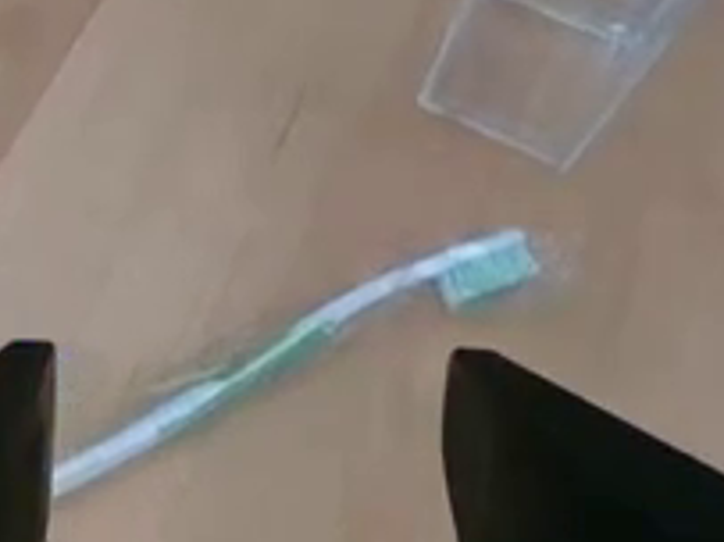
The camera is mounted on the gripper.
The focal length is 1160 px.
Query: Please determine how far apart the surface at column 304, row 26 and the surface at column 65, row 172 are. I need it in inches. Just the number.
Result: 3.8
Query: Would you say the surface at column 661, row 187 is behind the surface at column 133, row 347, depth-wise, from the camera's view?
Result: yes
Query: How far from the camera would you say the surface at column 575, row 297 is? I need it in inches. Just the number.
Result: 14.4
